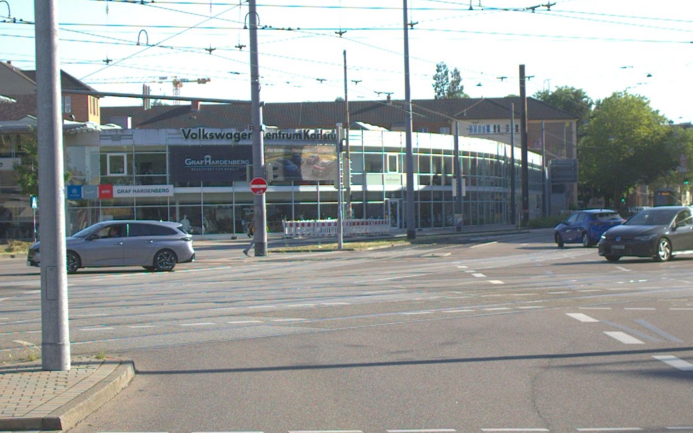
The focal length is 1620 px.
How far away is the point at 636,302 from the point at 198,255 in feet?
69.5

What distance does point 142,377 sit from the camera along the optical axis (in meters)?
14.9

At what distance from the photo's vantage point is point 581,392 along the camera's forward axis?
47.9 feet

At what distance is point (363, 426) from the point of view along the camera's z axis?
1212 cm

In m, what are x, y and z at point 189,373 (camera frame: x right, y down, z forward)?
(-1.55, 1.53, 15.91)

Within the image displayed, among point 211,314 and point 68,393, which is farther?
point 211,314

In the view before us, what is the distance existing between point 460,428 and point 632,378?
14.0 feet

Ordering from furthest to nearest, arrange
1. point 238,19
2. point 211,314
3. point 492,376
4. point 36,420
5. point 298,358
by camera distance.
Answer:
point 238,19, point 211,314, point 298,358, point 492,376, point 36,420

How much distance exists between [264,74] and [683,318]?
34742mm

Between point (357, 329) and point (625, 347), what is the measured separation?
3.68 metres

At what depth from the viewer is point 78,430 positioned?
37.7 feet

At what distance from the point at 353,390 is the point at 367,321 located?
25.4 feet

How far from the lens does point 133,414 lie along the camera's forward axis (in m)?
12.7

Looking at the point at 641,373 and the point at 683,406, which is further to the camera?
the point at 641,373

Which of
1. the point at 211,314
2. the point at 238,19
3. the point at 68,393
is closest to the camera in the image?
the point at 68,393

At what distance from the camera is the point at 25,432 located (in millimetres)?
11313

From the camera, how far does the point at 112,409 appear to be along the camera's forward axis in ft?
42.4

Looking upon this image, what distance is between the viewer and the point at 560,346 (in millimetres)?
18954

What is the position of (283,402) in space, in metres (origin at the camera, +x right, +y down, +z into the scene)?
(-0.53, 1.56, 13.66)

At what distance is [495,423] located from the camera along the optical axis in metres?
12.4

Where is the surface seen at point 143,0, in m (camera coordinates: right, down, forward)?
(-3.54, -3.74, 28.29)

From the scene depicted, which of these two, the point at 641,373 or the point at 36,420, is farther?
the point at 641,373

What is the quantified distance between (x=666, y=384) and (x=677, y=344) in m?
4.28
